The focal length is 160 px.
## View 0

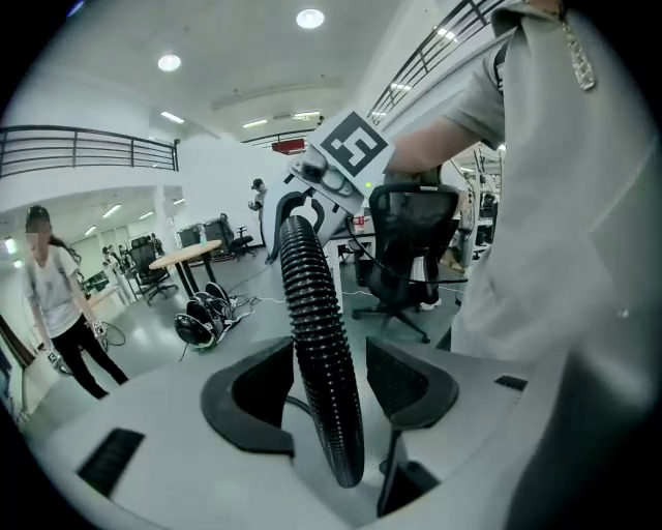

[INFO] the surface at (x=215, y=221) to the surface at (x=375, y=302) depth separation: 171 cm
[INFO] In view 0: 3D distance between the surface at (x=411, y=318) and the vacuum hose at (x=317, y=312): 154 cm
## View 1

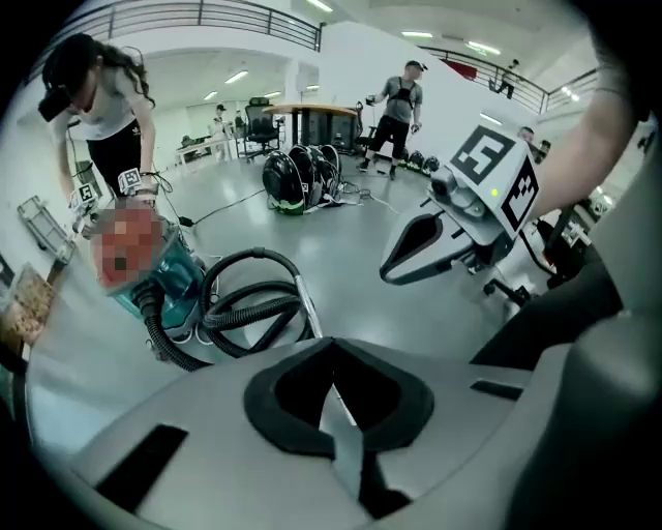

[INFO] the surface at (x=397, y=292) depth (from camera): 71 cm
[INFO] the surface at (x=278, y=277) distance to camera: 70 cm
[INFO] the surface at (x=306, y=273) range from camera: 74 cm
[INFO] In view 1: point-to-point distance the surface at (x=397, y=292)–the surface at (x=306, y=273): 45 cm
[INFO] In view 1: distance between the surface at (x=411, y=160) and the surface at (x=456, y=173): 394 cm
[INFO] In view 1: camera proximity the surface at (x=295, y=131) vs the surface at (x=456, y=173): The surface at (x=456, y=173)
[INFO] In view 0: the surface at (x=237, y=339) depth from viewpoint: 127 cm
